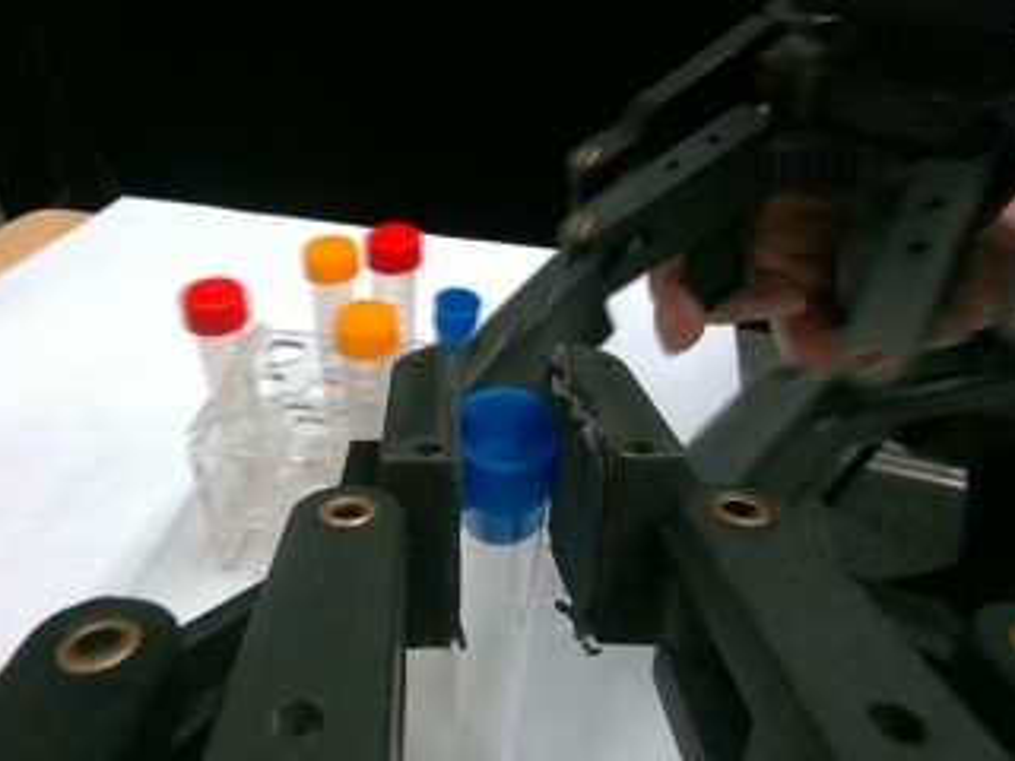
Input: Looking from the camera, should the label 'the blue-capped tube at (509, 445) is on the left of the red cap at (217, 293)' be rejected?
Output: yes
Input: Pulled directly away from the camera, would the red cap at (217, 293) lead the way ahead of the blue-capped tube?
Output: yes
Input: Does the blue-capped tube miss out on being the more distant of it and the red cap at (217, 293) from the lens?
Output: yes
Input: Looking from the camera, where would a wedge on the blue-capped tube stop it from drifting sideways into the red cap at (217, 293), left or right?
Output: left
